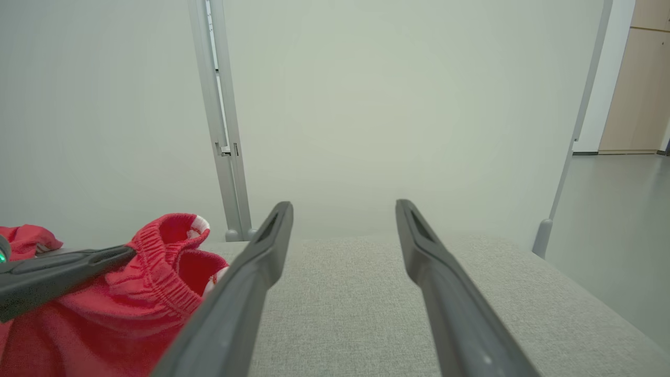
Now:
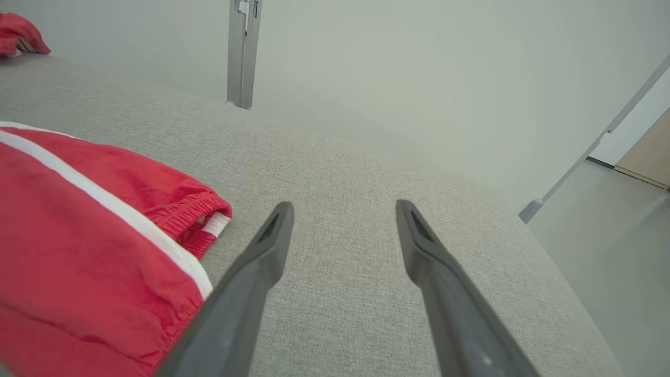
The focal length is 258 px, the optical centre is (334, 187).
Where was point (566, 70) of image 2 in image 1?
[510, 108]
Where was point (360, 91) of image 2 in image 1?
[344, 183]
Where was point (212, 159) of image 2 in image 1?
hidden
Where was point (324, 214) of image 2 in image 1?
[357, 340]
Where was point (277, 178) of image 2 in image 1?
[301, 314]
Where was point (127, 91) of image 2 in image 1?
hidden
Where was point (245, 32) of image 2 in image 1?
[231, 169]
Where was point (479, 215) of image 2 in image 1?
[499, 275]
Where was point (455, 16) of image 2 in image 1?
[400, 102]
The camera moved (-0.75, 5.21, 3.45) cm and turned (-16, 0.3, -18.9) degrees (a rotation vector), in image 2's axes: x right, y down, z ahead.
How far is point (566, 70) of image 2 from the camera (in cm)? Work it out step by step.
Same point in image 1: (510, 108)
Lens distortion: too large to triangulate
Depth ≈ 61.4 cm
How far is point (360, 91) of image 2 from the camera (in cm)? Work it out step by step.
Same point in image 1: (344, 183)
Lens distortion: small
Corrected for the turn = (344, 183) rotated by (16, -0.3, 18.9) degrees = (356, 114)
Disparity in y = 114 − 91 = 23 px
Pixels from centre = 114 − 187 = -73 px
Depth = (focal length × move down − pixels from centre × move ahead) / disparity = (258 × 5.21 − (-73) × 3.45) / 23 = (1344.18 − (-251.85)) / 23 = 1596.03 / 23 = 69.4 cm
